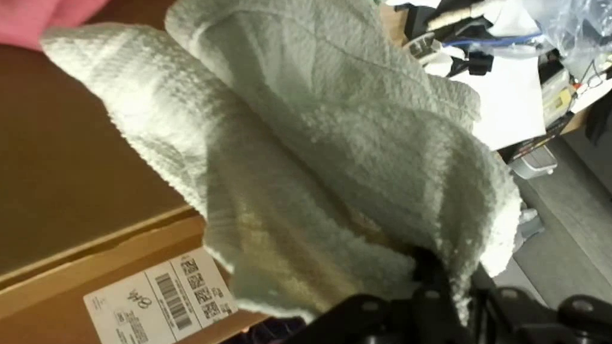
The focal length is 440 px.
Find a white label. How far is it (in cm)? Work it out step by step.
Position in the image: (159, 309)
Edge pixels: (143, 270), (176, 342)
Span in pixels = √((176 − 143)² + (342 − 270)²) = 79 px
Physical span ≈ 9.9 cm
Depth = focal length × physical span ÷ span in pixels = 440 × 9.9 ÷ 79 = 55.1 cm
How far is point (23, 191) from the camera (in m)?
0.23
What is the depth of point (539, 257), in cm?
316.5
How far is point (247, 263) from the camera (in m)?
0.15
